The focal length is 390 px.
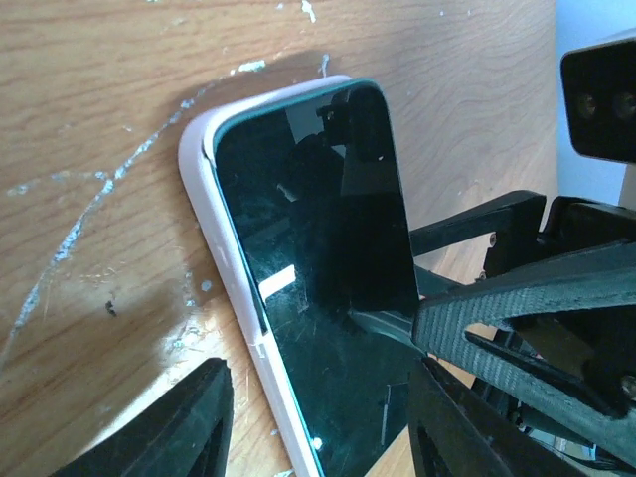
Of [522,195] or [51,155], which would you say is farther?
[522,195]

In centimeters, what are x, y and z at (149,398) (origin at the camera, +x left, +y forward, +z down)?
(4.2, 9.8, 4.1)

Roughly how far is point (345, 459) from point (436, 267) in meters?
0.124

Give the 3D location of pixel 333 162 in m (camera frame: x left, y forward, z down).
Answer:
(-0.006, 0.120, -0.024)

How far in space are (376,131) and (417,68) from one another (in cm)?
8.7

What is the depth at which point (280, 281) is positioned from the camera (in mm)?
113

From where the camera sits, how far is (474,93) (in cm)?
25.5

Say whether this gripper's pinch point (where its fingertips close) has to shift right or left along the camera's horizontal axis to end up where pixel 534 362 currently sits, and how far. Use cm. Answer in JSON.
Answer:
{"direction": "right", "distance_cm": 6.8}

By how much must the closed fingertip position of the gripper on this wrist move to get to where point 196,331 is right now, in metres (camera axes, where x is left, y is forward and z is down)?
(0.034, 0.012, -0.009)

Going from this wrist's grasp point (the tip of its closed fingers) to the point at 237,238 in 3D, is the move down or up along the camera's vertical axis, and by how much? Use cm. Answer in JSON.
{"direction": "up", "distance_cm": 3.5}

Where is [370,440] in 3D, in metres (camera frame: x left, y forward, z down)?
(-0.022, 0.153, 0.079)

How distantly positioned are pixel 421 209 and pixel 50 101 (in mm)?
172

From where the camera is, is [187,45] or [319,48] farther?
[319,48]

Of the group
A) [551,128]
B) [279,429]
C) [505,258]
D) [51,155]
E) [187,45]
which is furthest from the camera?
[551,128]

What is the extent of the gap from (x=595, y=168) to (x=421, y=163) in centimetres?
43.5

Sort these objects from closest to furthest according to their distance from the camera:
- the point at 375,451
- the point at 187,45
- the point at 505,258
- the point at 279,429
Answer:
the point at 187,45
the point at 279,429
the point at 375,451
the point at 505,258

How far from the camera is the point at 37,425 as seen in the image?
80 mm

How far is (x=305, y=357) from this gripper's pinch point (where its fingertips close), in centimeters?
2.8

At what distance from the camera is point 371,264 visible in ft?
0.452

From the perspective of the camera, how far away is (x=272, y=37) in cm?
12.0

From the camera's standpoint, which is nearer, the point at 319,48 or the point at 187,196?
the point at 187,196

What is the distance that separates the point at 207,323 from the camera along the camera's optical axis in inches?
4.33

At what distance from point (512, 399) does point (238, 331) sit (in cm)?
30.9

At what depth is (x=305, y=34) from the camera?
13.0cm

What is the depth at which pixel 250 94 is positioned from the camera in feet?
0.378

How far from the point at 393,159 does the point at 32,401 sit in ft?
0.393

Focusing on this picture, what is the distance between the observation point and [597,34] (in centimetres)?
43.7
